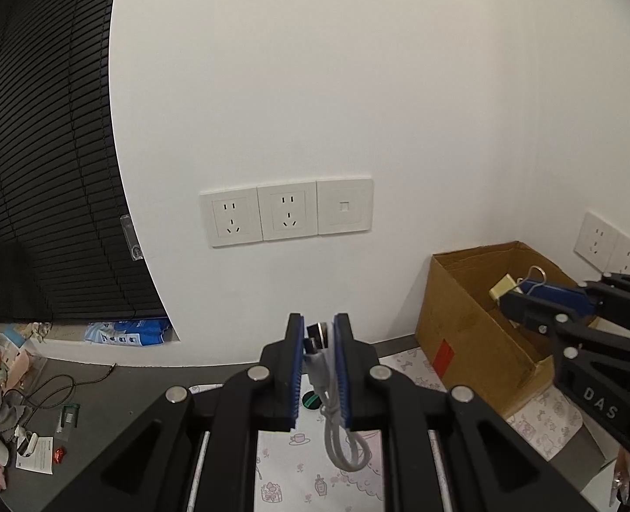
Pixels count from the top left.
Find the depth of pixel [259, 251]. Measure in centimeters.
About 40.9 cm
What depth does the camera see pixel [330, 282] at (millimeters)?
About 461 mm
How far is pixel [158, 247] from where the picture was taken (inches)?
About 14.7 in
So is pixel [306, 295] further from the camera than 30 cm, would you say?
Yes
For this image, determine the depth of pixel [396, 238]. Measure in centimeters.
About 43.9 cm
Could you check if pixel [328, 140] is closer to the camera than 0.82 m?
Yes
